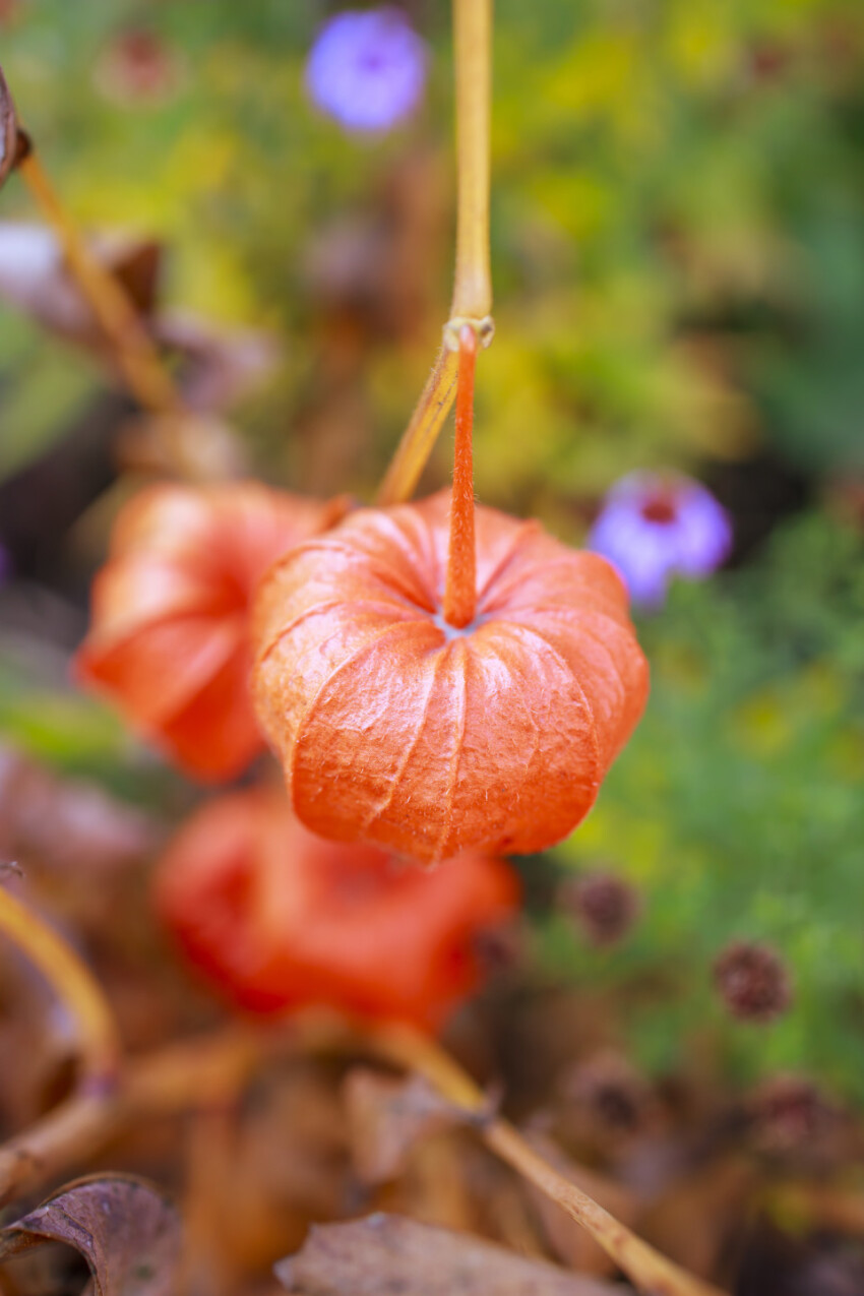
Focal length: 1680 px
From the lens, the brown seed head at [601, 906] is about 0.270 meters away.
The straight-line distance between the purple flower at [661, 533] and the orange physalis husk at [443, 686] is 0.141 meters.
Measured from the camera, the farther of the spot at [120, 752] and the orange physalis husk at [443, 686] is the spot at [120, 752].
